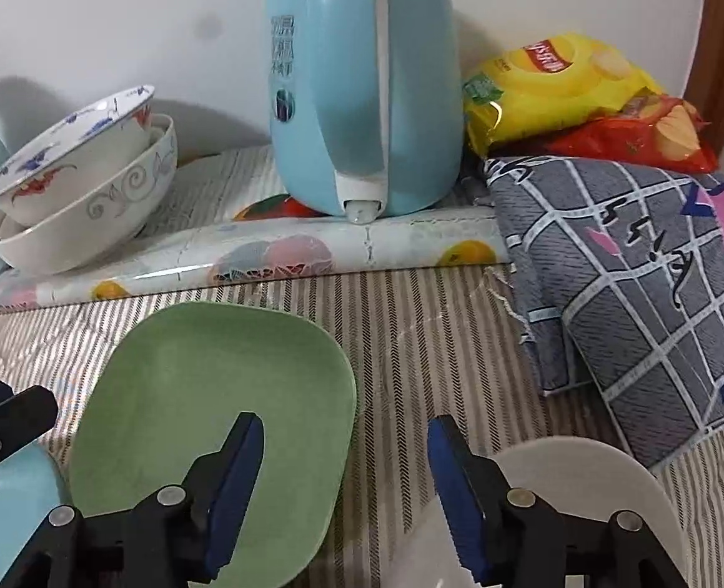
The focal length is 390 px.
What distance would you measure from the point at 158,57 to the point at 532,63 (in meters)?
0.34

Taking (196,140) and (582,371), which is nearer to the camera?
(582,371)

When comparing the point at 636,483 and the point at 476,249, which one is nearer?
the point at 636,483

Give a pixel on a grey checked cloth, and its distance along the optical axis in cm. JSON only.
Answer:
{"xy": [649, 287], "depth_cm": 17.3}

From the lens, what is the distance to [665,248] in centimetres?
18.4

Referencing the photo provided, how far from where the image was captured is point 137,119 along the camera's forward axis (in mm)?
230

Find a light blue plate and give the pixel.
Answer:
(6, 518)

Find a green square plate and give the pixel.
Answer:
(218, 430)

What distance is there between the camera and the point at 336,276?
0.24 metres

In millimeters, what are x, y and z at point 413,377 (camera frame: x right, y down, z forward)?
(28, 44, 199)

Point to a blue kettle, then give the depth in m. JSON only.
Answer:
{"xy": [362, 68], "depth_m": 0.139}

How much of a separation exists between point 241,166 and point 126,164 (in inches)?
4.71

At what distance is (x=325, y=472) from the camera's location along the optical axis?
0.17 metres

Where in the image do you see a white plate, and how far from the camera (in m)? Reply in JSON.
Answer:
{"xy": [602, 478], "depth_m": 0.113}

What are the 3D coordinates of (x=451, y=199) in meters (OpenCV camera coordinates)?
(0.065, -0.069, 0.269)

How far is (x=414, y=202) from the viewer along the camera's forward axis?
253 millimetres

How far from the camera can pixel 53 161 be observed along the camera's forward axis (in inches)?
7.03

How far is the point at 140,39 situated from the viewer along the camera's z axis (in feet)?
0.86

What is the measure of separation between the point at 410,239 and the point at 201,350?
0.14 metres

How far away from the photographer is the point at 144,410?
0.19 metres

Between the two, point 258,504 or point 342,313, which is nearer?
point 258,504

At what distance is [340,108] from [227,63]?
235 millimetres
